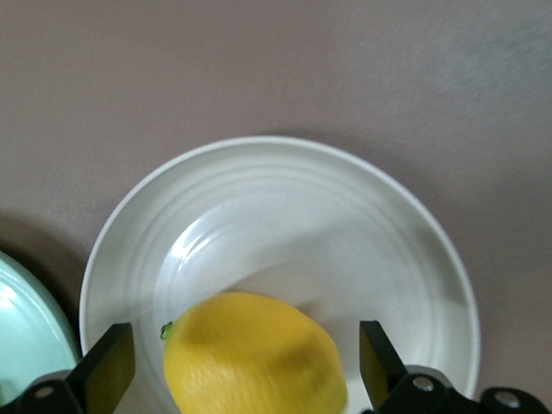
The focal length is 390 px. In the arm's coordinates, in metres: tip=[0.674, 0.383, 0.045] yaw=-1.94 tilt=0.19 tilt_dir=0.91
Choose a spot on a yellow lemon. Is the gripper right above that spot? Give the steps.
Yellow lemon: pixel (251, 360)
Where the gripper would land: (253, 318)
Offset right in the picture ≈ 0.003 m
Offset up in the picture ≈ -0.011 m
Picture right, in the arm's axes = (cos(yaw), sin(yaw)) = (cos(-1.94), sin(-1.94)) = (-0.361, -0.933)
Picture up, in the arm's axes = (-sin(yaw), cos(yaw)) = (0.933, -0.361)
Move = offset right × picture right + offset up × picture up = 0.003 × (-0.361, -0.933) + (-0.011) × (0.933, -0.361) = (-0.011, 0.001) m
Goal = tip + move = (0.674, 0.383) + (-0.011, 0.001) = (0.663, 0.384) m
Distance to move = √((-0.011)² + 0.001²) = 0.011 m
Lined up (within 0.02 m)? 0.011 < 0.02, so yes
